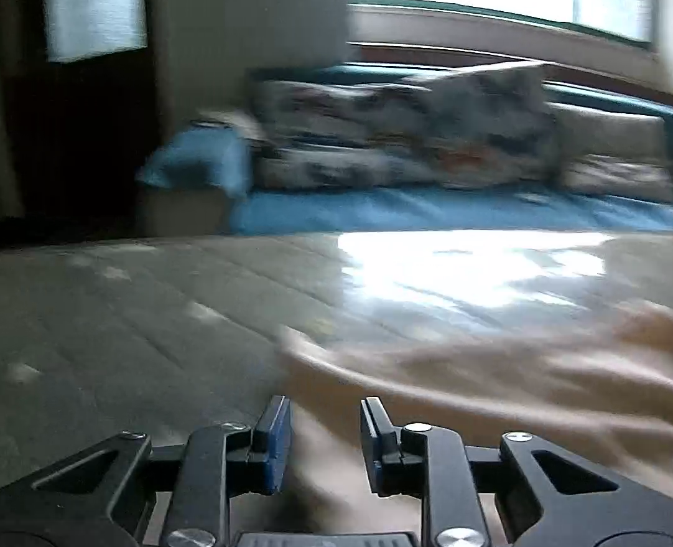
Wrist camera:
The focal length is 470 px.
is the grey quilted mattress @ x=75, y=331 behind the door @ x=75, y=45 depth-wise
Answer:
no
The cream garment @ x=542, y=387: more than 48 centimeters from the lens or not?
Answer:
no
